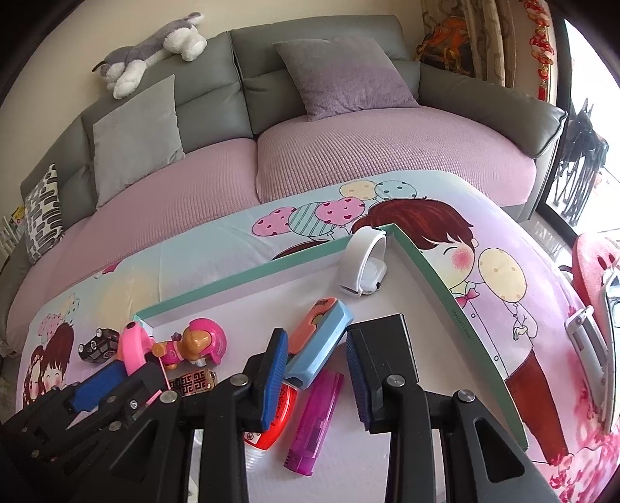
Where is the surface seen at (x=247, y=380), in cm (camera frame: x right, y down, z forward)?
(-2.4, 3.9, 7.9)

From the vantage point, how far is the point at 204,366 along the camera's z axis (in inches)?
6.98

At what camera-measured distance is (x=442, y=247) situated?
0.22 meters

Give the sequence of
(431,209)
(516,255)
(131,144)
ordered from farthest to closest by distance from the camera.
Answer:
(131,144) → (431,209) → (516,255)

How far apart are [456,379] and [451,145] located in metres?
0.51

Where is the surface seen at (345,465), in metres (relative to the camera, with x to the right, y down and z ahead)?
(0.022, 0.132, 0.124)

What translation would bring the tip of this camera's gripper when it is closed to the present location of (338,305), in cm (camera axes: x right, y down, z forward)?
(1.6, -1.4, 4.0)

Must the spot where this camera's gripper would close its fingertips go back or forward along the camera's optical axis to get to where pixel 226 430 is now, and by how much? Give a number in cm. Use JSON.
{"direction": "back", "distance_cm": 7.5}

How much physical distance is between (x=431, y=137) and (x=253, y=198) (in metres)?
0.42

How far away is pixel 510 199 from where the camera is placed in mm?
464

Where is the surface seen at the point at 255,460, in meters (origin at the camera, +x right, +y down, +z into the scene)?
(-0.040, 0.129, 0.123)

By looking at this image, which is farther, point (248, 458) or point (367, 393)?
point (248, 458)

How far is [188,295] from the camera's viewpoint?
21.0 cm

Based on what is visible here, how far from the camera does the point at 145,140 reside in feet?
1.80

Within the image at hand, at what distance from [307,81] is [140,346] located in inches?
31.46

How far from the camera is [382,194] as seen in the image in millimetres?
301

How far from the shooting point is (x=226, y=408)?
0.06 meters

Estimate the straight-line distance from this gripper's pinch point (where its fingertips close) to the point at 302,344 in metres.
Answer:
0.03

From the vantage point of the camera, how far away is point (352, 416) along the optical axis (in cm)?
14.6

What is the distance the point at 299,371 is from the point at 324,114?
2.335ft

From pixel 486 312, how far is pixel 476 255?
67 millimetres

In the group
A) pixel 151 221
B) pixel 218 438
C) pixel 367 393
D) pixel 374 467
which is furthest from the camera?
pixel 151 221

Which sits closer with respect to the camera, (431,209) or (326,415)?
(326,415)

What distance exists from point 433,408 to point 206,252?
297 millimetres

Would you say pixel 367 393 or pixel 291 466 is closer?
pixel 367 393

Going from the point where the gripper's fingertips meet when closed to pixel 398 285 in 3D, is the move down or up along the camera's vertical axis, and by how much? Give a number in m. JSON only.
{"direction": "up", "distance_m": 0.026}

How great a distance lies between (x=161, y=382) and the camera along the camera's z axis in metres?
0.12
